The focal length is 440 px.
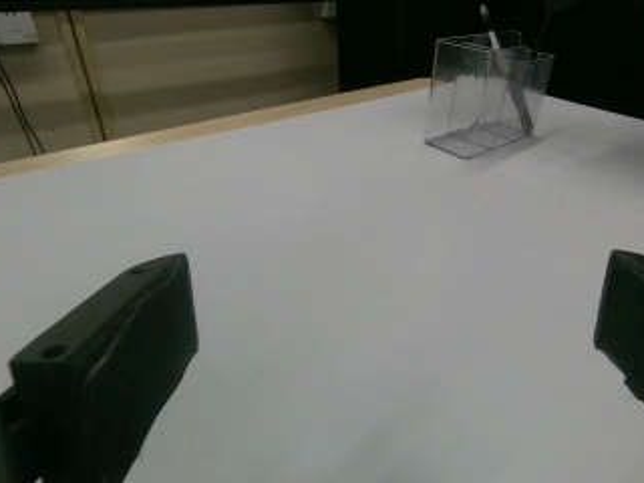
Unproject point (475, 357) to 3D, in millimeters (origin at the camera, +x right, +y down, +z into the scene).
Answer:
(78, 58, 215)

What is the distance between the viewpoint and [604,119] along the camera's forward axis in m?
0.523

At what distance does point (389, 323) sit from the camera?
236 mm

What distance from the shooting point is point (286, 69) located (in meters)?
1.771

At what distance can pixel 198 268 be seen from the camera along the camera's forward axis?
0.275 metres

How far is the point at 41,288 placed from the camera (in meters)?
0.259

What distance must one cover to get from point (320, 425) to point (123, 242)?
7.41 inches

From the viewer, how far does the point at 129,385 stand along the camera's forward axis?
68 mm

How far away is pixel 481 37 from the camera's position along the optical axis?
0.431 m

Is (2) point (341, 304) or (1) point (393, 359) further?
(2) point (341, 304)

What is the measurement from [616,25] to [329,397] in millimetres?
888

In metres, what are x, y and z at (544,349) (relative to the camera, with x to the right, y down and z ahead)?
(0.116, 0.056, 0.219)

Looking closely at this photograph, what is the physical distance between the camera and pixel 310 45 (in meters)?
1.799

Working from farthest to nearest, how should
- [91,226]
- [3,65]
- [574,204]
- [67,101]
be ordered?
[67,101], [3,65], [574,204], [91,226]

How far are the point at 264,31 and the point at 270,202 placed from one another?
4.956ft

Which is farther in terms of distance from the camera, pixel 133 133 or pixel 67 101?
pixel 133 133

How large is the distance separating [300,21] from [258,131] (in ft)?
4.777

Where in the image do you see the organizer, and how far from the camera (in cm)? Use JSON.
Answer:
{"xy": [486, 93], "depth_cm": 38.7}
